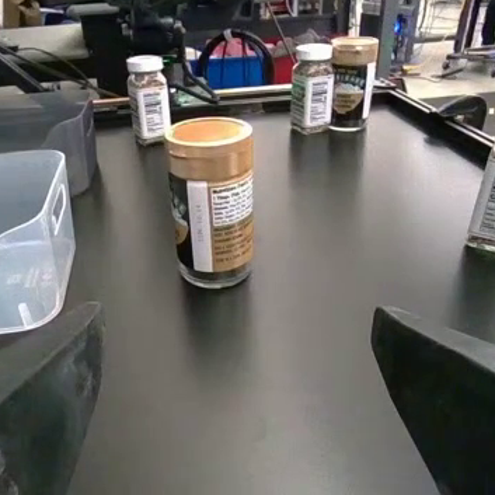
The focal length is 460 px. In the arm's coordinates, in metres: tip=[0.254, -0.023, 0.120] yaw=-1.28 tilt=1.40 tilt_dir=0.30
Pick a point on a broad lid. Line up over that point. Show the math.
Broad lid: pixel (209, 138)
Spot straight below the gripper: below the picture
Offset right in the picture ~ -0.010 m
Offset up in the picture ~ 0.201 m
Picture right, in the arm's axes = (cos(yaw), sin(yaw)) = (cos(-1.28), sin(-1.28)) = (0.287, -0.958)
Picture up, in the arm's axes = (-sin(yaw), cos(yaw)) = (0.958, 0.287)
Move = offset right * picture right + offset up * picture up = -0.010 * (0.287, -0.958) + 0.201 * (0.958, 0.287) = (0.190, 0.067) m
New position = tip + move = (0.254, -0.023) + (0.190, 0.067) = (0.444, 0.044) m
Distance to move = sqrt(0.190**2 + 0.067**2) = 0.201 m
Lined up to begin with (within 0.02 m)? 0.201 >= 0.02, so no
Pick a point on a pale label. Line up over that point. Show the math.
Pale label: pixel (219, 213)
Spot straight below the gripper: below the picture
Offset right in the picture ~ -0.005 m
Offset up in the picture ~ 0.190 m
Picture right, in the arm's axes = (cos(yaw), sin(yaw)) = (cos(-1.28), sin(-1.28)) = (0.287, -0.958)
Picture up, in the arm's axes = (-sin(yaw), cos(yaw)) = (0.958, 0.287)
Move = offset right * picture right + offset up * picture up = -0.005 * (0.287, -0.958) + 0.190 * (0.958, 0.287) = (0.181, 0.059) m
New position = tip + move = (0.254, -0.023) + (0.181, 0.059) = (0.435, 0.036) m
Distance to move = sqrt(0.181**2 + 0.059**2) = 0.190 m
Lined up to begin with (within 0.02 m)? 0.190 >= 0.02, so no
